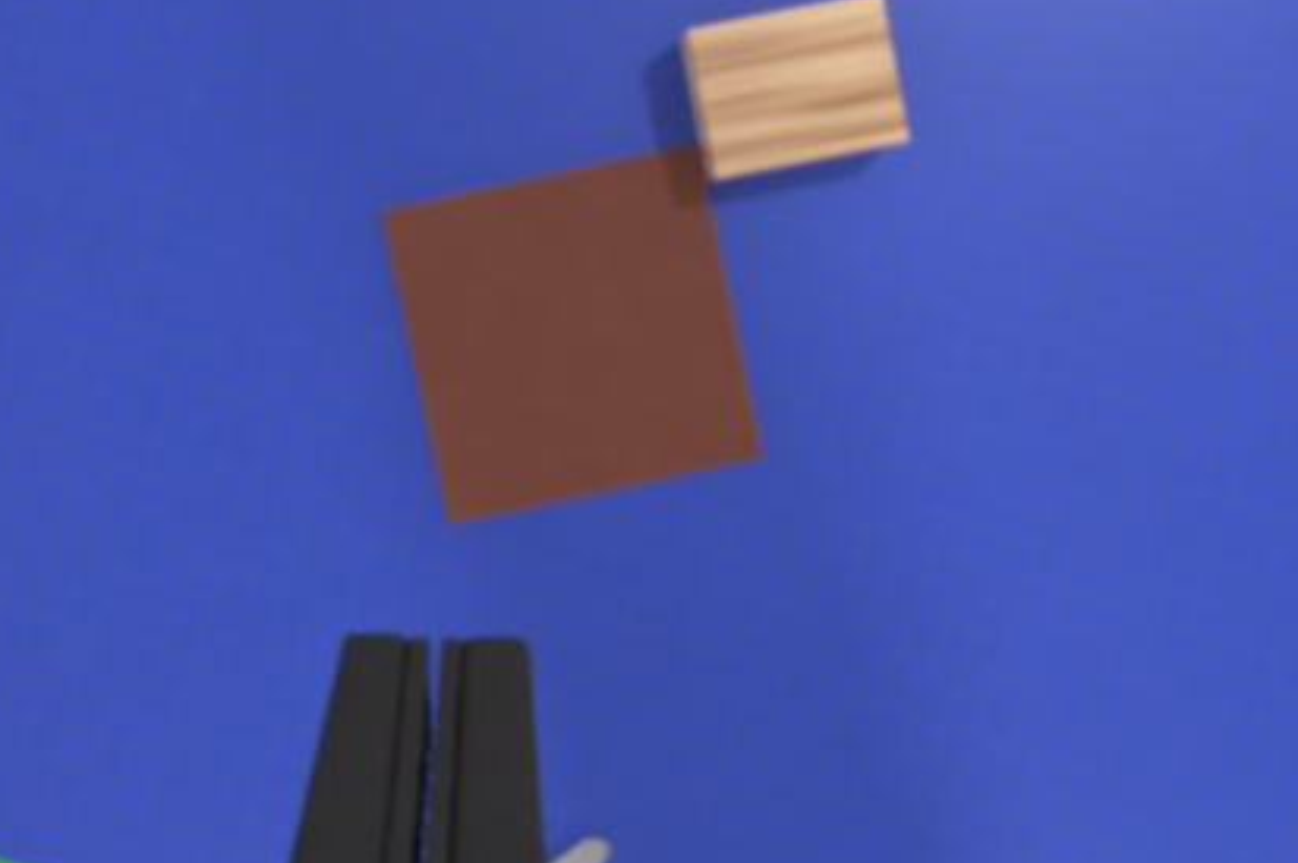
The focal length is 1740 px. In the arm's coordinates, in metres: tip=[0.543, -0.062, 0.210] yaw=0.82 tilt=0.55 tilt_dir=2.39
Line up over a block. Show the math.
Block: pixel (795, 86)
Where the gripper would land: (495, 374)
Offset right in the image ~ 0.066 m
Offset up in the image ~ 0.070 m
Image right, in the arm's axes = (cos(yaw), sin(yaw)) = (cos(0.82), sin(0.82)) = (0.682, 0.731)
Image up, in the arm's axes = (-sin(yaw), cos(yaw)) = (-0.731, 0.682)
Move = offset right * image right + offset up * image up = 0.066 * (0.682, 0.731) + 0.070 * (-0.731, 0.682) = (-0.006, 0.096) m
Goal = tip + move = (0.543, -0.062) + (-0.006, 0.096) = (0.537, 0.034) m
Distance to move = sqrt((-0.006)**2 + 0.096**2) = 0.096 m
Lined up before the move (within 0.02 m)? 0.096 >= 0.02, so no
